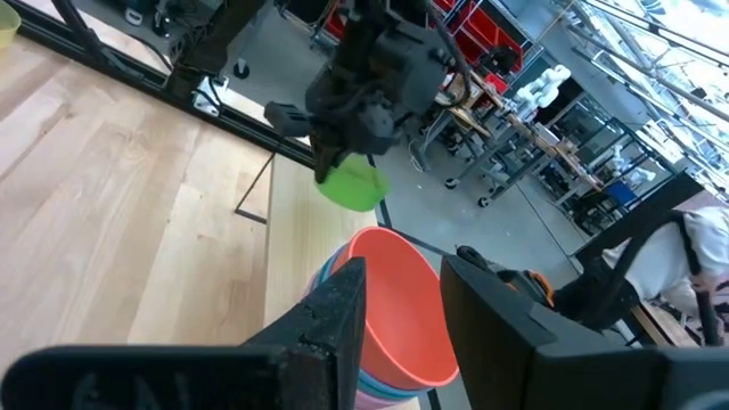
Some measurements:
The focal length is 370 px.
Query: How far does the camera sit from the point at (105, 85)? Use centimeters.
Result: 66.6 cm from the camera.
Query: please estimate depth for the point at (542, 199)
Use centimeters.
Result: I'd estimate 564.5 cm.
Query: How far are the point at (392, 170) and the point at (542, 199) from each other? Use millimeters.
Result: approx 3335 mm
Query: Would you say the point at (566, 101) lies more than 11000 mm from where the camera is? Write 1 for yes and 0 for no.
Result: 0
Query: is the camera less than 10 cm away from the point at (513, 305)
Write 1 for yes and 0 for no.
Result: 1
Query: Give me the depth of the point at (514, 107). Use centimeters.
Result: 353.7 cm or so.
